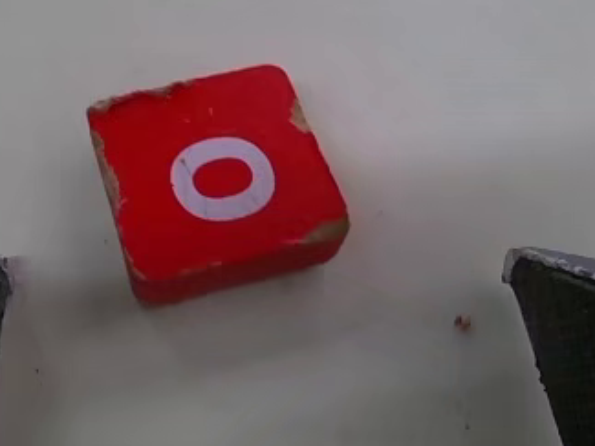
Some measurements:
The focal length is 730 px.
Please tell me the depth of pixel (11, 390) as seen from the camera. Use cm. 9.6 centimeters.
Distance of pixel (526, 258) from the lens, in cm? 9.9 centimeters.
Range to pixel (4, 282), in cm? 10.0 centimeters.
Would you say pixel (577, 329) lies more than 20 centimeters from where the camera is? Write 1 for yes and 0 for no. 0
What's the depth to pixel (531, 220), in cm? 12.1 centimeters.
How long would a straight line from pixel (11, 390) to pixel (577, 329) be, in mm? 74 millimeters.
